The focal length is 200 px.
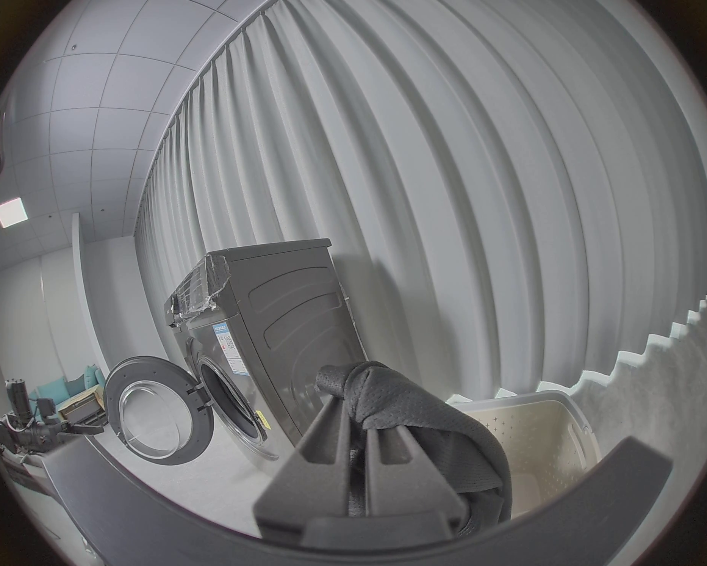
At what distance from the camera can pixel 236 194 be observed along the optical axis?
39.93 inches

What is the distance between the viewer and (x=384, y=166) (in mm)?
672

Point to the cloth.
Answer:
[421,419]

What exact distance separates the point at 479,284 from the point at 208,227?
1599 mm

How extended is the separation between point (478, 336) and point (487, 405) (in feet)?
1.05

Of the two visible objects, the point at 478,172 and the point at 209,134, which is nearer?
the point at 478,172

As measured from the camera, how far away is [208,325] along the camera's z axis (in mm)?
354

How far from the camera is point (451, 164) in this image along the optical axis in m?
0.55

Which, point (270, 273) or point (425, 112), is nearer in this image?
point (270, 273)

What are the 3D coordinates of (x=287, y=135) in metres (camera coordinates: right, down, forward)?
(-0.330, -0.740, 0.819)

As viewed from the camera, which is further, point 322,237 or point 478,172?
point 322,237

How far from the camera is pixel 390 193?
26.76 inches

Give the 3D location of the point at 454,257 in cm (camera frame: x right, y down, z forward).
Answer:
(34.4, -8.6, 62.3)

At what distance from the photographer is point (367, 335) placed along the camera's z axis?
31.61 inches

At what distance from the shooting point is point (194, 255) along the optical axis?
1.31 m

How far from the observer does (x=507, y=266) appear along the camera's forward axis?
0.55 m

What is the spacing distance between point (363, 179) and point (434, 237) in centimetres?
33.3

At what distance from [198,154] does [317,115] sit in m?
1.10
